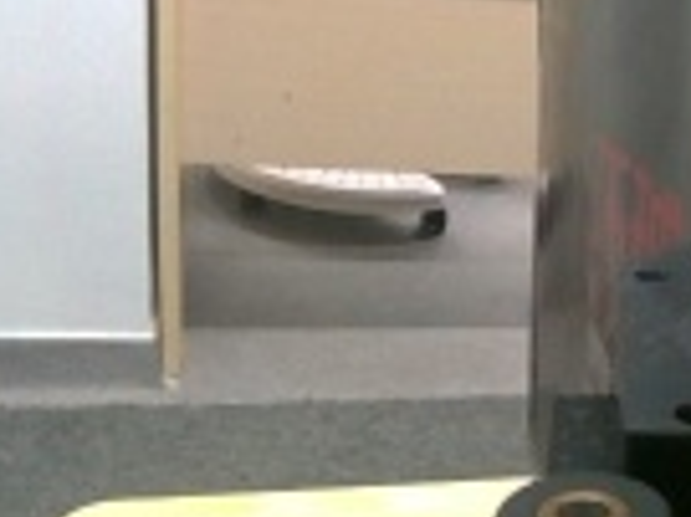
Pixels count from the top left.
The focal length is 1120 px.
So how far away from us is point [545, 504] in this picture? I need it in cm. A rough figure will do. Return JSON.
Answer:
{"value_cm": 7}
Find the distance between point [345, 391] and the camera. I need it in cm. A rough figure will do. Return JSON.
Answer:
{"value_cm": 166}
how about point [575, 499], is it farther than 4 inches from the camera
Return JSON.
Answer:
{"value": false}
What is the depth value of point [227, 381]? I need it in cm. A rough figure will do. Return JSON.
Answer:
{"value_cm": 168}
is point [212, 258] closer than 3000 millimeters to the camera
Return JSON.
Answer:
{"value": true}
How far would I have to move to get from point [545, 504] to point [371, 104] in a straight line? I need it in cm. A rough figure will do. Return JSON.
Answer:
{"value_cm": 150}
